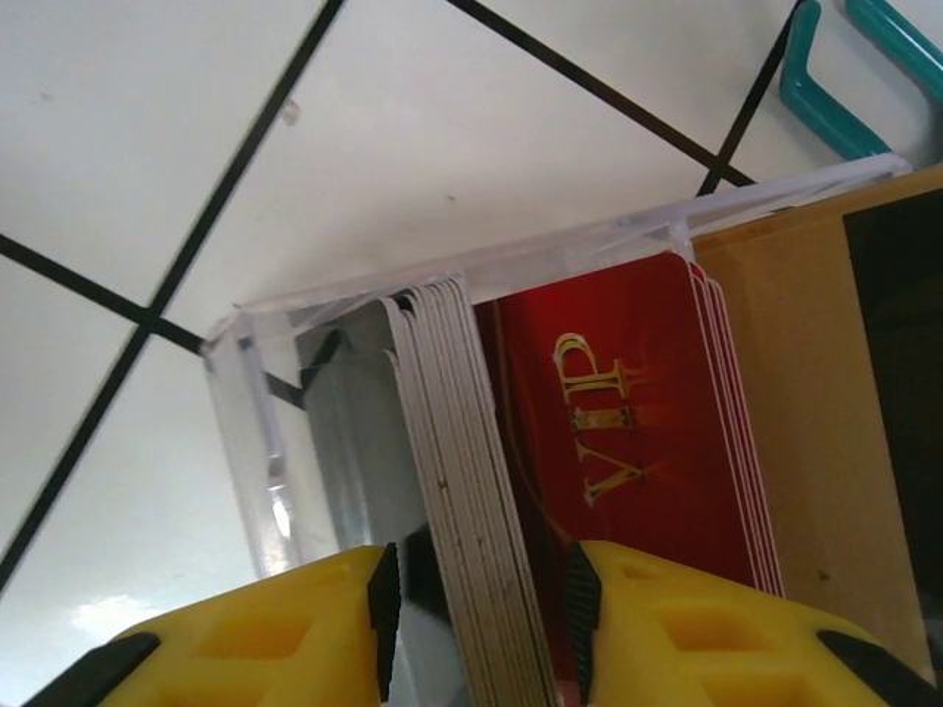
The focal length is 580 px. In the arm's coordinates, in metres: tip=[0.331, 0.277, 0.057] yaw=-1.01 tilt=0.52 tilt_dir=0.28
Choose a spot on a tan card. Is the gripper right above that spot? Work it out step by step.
Tan card: at (796, 442)
Spot straight below the gripper: (483, 574)
Offset right in the picture ~ 0.048 m
Offset up in the picture ~ 0.020 m
Picture right, in the arm's axes = (cos(yaw), sin(yaw)) = (cos(-1.01), sin(-1.01)) = (0.532, -0.847)
Picture up, in the arm's axes = (-sin(yaw), cos(yaw)) = (0.847, 0.532)
Move = offset right * picture right + offset up * picture up = 0.048 * (0.532, -0.847) + 0.020 * (0.847, 0.532) = (0.042, -0.030) m
Goal = tip + move = (0.331, 0.277) + (0.042, -0.030) = (0.373, 0.247) m
Length of the move = sqrt(0.042**2 + (-0.030)**2) = 0.052 m
Lined up (within 0.02 m)? 0.052 >= 0.02, so no
